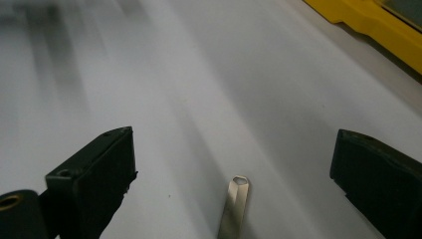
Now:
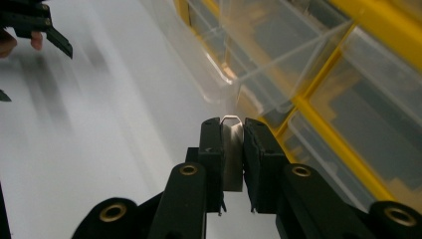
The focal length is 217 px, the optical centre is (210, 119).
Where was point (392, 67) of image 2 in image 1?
out of view
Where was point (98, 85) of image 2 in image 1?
[133, 42]
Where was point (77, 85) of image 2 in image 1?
[101, 43]
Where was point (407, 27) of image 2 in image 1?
out of view
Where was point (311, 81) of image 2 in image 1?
out of view
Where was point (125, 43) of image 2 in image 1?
out of view
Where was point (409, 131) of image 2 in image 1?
out of view
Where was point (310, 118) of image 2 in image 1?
out of view
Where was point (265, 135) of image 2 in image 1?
on the gripper
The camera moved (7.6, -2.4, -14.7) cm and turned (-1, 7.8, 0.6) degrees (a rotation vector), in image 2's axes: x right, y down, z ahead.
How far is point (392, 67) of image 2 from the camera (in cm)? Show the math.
Same point in image 1: out of view, so can't triangulate
Depth by eye ≈ 11.7 cm
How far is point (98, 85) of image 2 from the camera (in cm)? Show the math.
Same point in image 1: (133, 42)
Lens distortion: small
Without the rotation = (133, 42) rotated by (1, -7.8, -0.6) degrees = (96, 34)
Parallax in y = 34 - 85 = -51 px
Pixels from centre = 34 - 119 = -85 px
Depth = (focal length × move down - pixels from centre × move ahead) / parallax = (217 × (-2.4) - (-85) × (-14.7)) / (-51) = (-520.8 - 1249.5) / (-51) = -1770.3 / (-51) = 34.7 cm
